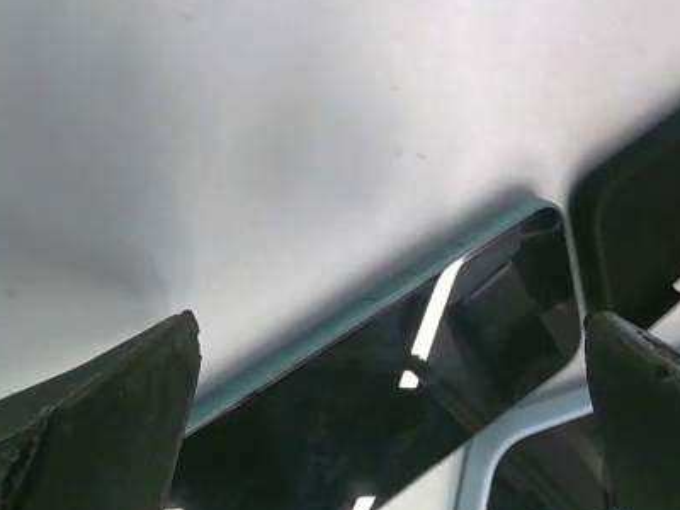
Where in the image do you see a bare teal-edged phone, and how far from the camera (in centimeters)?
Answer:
374,422, 19.8cm
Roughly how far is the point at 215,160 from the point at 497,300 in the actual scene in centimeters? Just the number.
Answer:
9.9
